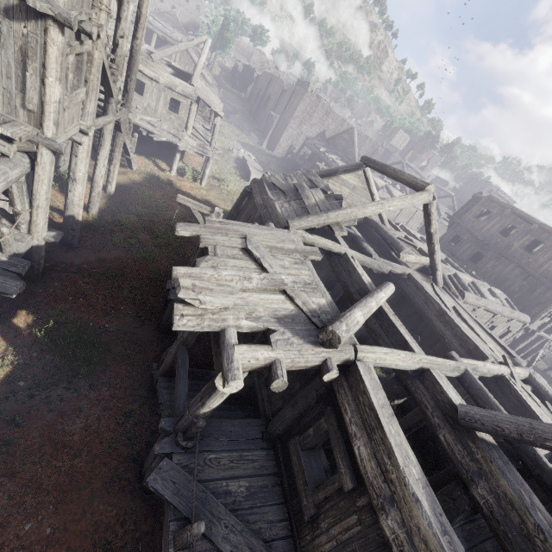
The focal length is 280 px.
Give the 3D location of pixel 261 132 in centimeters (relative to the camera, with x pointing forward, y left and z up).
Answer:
(4684, 242, 2437)

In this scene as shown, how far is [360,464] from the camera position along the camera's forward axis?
4508 millimetres

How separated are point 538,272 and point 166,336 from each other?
23.9 m

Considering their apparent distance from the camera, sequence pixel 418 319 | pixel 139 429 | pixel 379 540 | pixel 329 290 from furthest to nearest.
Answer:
pixel 329 290, pixel 418 319, pixel 139 429, pixel 379 540

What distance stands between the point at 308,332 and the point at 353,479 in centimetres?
254

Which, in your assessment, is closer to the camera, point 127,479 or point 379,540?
point 379,540

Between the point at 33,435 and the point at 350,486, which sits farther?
the point at 33,435

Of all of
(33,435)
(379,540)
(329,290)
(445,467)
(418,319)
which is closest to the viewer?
(379,540)

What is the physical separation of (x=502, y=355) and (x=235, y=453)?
9.08 metres

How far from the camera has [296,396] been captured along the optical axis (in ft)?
20.4

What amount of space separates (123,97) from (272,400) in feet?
46.6

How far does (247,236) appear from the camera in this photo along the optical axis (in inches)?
290

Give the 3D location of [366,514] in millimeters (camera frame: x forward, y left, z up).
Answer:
(4332, -1415, -3743)

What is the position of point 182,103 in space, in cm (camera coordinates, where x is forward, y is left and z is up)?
(1977, 670, 1238)

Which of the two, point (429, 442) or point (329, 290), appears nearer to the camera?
point (429, 442)

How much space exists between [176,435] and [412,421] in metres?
8.91

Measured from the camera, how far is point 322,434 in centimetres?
553

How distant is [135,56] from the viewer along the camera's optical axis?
1161cm

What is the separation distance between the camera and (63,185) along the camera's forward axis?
523 inches

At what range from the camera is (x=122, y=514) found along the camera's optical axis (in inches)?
248

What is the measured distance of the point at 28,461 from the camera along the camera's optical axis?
6.21m

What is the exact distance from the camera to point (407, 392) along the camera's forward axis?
688 centimetres

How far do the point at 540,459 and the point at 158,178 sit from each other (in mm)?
21496
